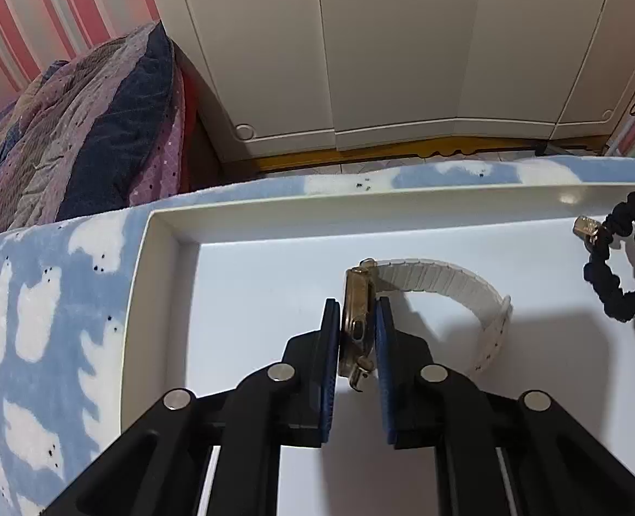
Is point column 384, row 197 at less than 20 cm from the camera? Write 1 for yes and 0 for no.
1

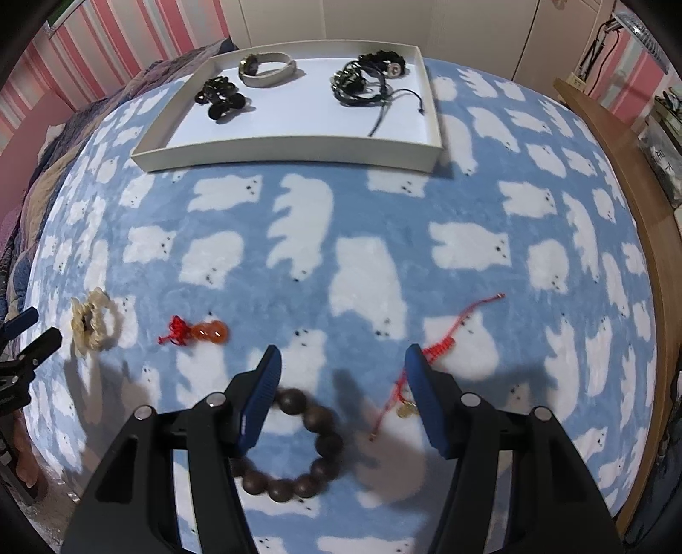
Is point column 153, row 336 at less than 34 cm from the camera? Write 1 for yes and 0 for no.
1

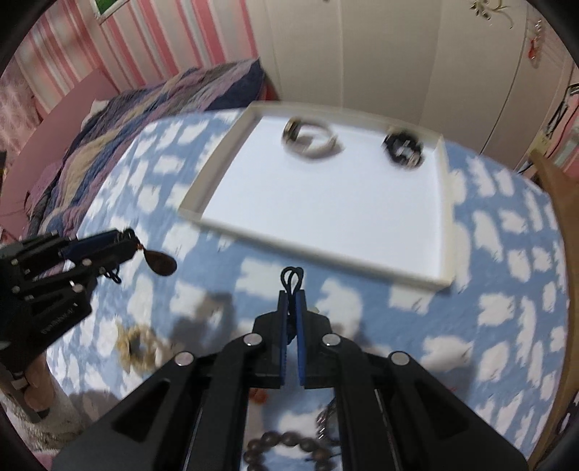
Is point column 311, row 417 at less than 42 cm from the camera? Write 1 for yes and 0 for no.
1

